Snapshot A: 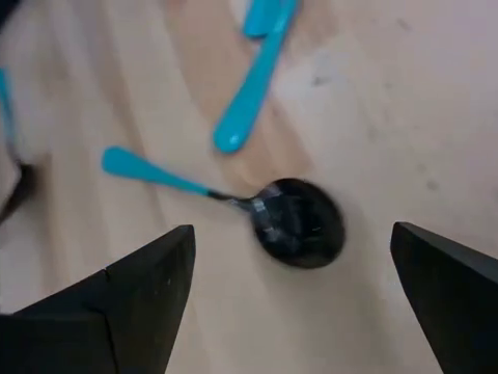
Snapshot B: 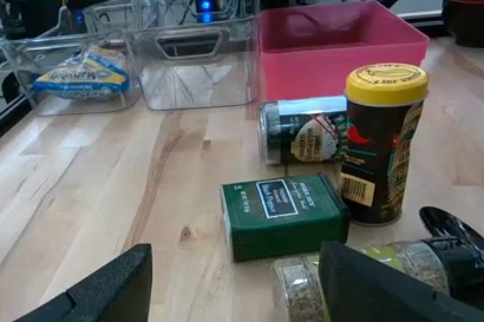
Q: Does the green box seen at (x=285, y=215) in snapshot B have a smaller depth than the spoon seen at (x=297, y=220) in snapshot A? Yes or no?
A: no
